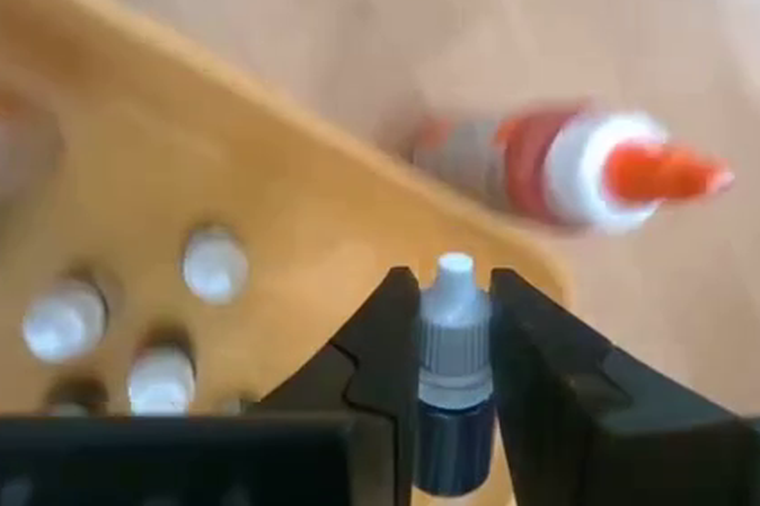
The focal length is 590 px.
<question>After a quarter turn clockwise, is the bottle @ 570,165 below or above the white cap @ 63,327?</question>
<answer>below</answer>
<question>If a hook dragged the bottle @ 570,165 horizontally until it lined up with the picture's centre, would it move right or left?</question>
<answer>left</answer>
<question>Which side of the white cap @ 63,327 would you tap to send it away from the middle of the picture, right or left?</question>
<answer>right</answer>
